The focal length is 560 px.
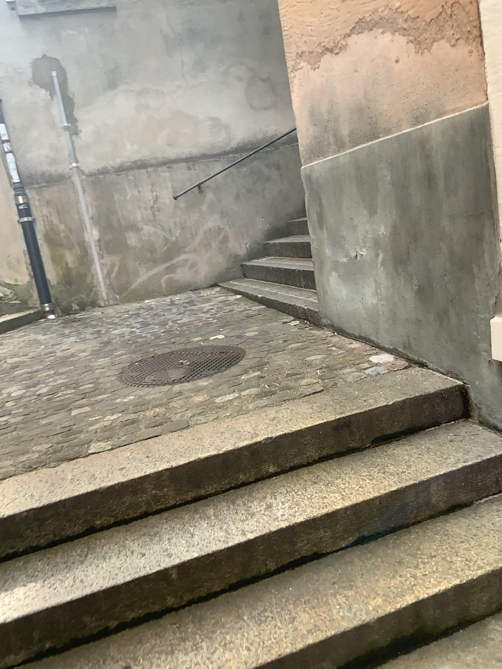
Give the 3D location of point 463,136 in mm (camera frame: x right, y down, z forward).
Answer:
(741, -666, 1940)

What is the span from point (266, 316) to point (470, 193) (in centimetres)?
217

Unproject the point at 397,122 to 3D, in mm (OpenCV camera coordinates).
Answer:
(608, -842, 2295)

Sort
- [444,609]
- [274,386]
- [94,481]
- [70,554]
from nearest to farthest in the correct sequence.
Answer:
[444,609] < [70,554] < [94,481] < [274,386]

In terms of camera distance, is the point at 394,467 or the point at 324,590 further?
the point at 394,467

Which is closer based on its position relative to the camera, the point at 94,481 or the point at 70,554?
the point at 70,554

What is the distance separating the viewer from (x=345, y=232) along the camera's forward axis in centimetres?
292

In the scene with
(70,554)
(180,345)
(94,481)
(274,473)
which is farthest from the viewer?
(180,345)

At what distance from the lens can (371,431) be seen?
7.10 feet

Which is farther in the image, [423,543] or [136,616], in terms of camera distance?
[423,543]

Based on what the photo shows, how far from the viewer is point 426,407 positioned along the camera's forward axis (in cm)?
222

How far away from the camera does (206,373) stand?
289cm

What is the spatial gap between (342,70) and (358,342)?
136 centimetres

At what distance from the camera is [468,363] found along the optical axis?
87.8 inches

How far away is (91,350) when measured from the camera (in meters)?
3.90

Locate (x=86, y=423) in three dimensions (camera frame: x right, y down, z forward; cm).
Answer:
(-72, 42, 246)

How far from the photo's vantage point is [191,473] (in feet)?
6.44

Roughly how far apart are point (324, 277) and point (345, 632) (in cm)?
212

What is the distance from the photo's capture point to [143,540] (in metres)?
1.77

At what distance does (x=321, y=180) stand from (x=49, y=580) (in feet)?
7.52

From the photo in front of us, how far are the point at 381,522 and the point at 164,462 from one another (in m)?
0.77

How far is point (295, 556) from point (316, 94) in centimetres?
222

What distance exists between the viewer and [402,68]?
2.19 m
